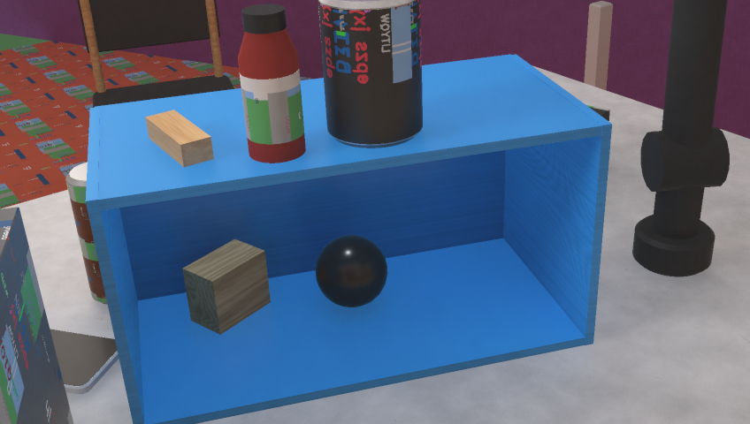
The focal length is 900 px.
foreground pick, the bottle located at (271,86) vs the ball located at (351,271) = bottle
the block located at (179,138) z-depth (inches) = 25.8
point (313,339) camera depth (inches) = 31.3
